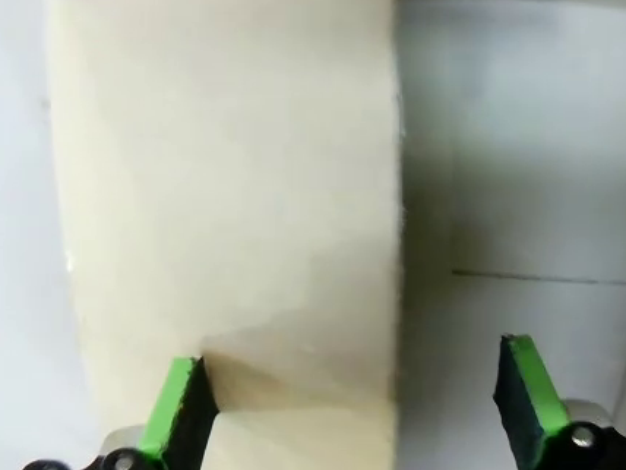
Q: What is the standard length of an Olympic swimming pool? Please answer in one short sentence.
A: An Olympic swimming pool is 50 metres long.
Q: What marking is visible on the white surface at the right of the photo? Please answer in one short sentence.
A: A thin dark line runs across the white surface.
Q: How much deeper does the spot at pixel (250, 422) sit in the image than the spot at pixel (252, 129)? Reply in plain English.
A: The camera's distance to the spot at pixel (250, 422) is greater than its distance to the spot at pixel (252, 129) by 0.027 metres.
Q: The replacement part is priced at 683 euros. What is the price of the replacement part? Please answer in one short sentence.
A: The replacement part costs 683 euros.
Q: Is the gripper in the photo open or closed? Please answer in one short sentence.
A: The gripper is open.
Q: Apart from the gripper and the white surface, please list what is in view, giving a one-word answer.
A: Panel
